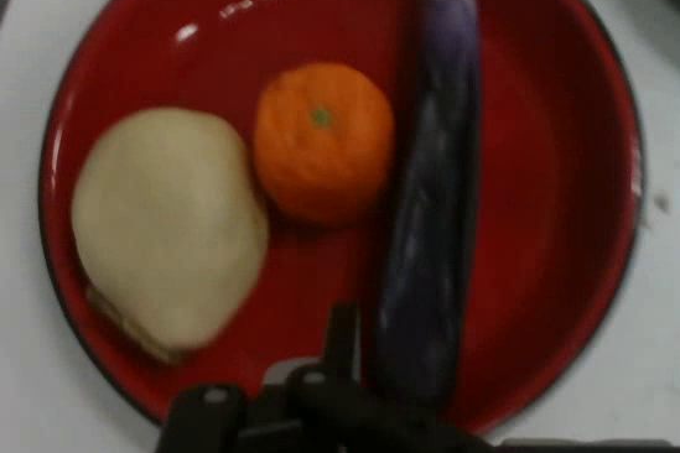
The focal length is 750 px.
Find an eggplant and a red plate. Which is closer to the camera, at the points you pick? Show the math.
Eggplant: at (434, 227), depth ≈ 29.7 cm
Red plate: at (546, 79), depth ≈ 33.4 cm
Comparison: 29.7 < 33.4
Answer: eggplant
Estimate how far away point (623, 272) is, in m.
0.287
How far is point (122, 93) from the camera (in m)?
0.334
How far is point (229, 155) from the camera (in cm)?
29.8
